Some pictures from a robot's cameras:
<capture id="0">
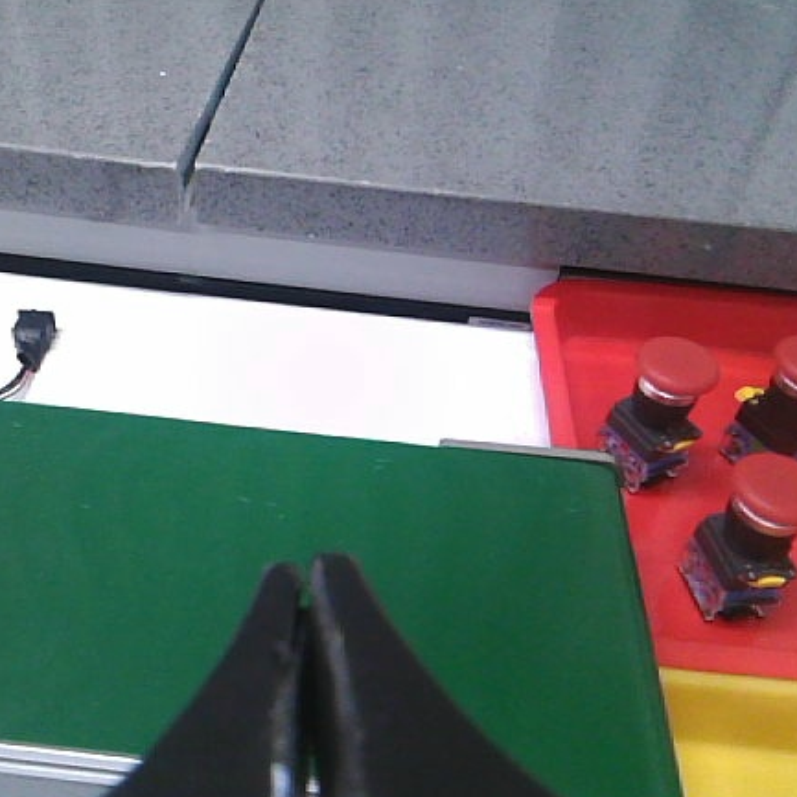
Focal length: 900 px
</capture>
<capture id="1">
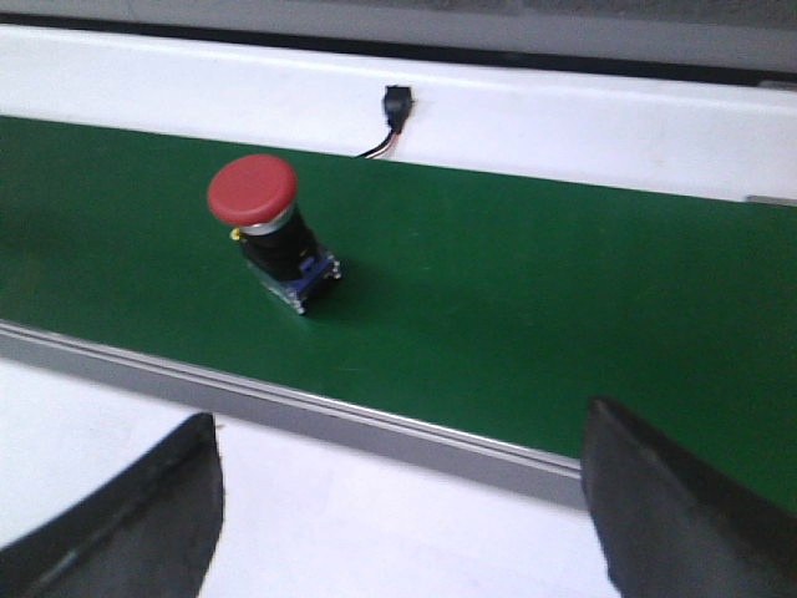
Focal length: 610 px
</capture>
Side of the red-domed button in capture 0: right.
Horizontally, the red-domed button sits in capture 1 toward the left.
